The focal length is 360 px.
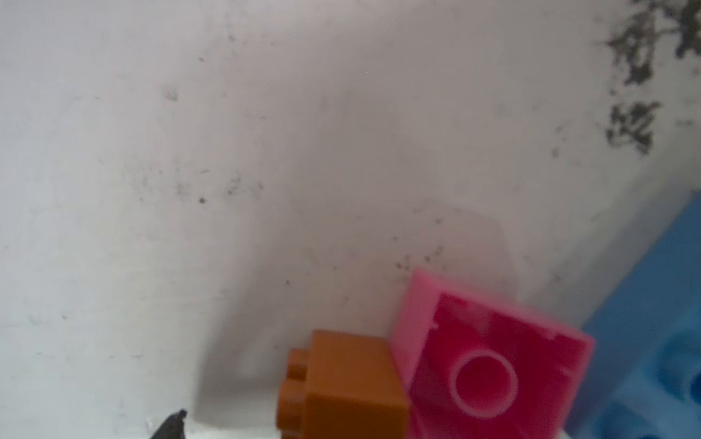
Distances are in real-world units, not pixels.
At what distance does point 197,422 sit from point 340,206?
7.0 centimetres

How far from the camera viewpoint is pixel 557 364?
0.262ft

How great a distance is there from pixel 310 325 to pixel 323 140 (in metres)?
0.046

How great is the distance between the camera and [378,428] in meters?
0.066

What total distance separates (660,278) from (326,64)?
0.091 m

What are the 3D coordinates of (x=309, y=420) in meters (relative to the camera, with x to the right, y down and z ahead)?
(-0.008, 0.034, 0.065)

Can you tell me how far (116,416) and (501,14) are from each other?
0.144m

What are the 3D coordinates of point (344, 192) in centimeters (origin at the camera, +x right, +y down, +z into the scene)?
(-0.2, -0.6, 9.5)

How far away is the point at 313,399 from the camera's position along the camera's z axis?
6.5 centimetres

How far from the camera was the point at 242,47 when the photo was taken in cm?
9.1

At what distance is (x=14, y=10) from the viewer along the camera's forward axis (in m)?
0.086

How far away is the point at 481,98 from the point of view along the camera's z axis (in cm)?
9.6

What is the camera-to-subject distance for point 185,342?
9.5cm

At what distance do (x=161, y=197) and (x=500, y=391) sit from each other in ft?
0.295

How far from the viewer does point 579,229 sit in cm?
10.0

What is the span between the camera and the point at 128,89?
0.089 meters

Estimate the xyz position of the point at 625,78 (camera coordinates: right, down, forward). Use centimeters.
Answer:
(6.5, -3.2, 9.9)
